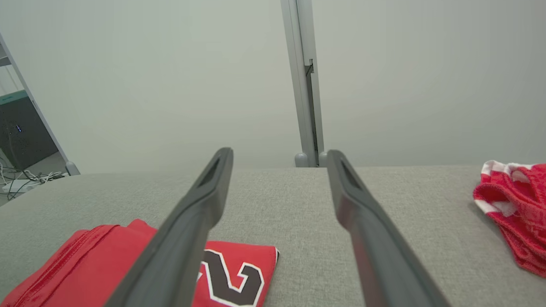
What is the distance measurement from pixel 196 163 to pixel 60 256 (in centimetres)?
60.0

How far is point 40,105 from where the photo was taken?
0.913 meters

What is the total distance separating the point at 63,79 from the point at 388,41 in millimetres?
1026

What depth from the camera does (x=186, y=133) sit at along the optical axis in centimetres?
78.8

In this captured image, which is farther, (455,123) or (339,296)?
(455,123)

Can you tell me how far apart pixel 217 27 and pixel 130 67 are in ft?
1.058

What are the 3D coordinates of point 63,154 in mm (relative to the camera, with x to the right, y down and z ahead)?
(-882, 3, 1020)

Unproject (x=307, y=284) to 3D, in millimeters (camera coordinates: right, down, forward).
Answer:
(31, 116, 215)

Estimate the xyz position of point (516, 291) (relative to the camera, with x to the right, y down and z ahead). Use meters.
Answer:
(0.192, 0.110, 0.176)

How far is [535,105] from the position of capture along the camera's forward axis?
1.605ft

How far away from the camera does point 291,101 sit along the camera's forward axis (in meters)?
0.641

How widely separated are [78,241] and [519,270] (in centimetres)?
41.7

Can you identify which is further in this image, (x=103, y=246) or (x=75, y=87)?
(x=75, y=87)

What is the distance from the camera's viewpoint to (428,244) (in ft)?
0.751

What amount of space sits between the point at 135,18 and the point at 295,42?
0.450m

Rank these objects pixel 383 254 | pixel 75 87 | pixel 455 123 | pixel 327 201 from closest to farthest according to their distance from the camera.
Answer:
pixel 383 254
pixel 327 201
pixel 455 123
pixel 75 87

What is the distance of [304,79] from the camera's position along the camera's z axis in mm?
611

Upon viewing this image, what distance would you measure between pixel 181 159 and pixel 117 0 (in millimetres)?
496

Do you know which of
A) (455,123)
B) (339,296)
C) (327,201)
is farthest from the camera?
(455,123)

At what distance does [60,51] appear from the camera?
0.766 metres

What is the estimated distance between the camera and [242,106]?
68.7 cm

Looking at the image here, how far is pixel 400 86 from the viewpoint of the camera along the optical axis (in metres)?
0.550

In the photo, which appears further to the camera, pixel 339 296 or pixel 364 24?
pixel 364 24
